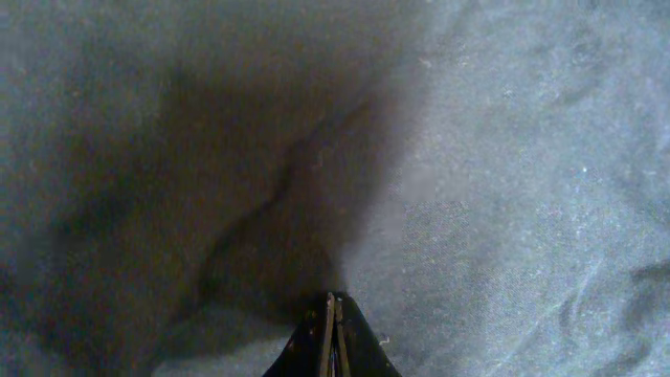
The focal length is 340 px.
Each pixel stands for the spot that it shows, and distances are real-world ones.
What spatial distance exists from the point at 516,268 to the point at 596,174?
0.038 m

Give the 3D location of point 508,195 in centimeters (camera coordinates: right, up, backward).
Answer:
(5.3, -0.2, -10.5)

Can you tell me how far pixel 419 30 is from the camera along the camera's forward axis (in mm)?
92

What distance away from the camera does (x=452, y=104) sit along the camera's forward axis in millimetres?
98

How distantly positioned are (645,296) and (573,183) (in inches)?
1.97

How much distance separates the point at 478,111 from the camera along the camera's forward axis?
98mm

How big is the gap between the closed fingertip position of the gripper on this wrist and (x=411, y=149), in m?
0.051

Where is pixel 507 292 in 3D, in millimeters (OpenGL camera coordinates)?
(56, -34, -110)

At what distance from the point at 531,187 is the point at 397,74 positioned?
0.055m

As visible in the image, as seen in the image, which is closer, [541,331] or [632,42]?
[632,42]

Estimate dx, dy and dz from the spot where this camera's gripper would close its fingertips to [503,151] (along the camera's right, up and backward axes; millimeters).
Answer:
(51, 45, -6)

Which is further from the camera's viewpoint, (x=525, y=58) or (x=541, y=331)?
(x=541, y=331)

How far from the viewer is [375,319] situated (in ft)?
0.363

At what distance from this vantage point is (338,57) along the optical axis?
90 mm

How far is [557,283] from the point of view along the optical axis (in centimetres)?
11.1

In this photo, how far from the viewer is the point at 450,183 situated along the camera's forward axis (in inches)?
4.05

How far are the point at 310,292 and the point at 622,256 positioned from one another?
0.104 m

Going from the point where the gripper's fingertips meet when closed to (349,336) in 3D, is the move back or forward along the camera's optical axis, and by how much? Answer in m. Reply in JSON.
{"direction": "back", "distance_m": 0.027}

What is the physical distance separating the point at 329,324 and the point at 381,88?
0.063 meters

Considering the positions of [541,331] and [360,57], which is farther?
[541,331]

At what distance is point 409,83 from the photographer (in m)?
0.095

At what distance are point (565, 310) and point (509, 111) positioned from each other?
7.1 centimetres

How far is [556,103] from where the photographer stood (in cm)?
9.8

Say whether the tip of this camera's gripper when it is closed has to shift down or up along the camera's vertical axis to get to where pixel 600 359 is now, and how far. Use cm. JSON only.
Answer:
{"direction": "down", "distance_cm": 2.6}

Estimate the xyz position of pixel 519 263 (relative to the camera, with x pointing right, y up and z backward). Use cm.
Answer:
(5.9, -2.4, -10.8)
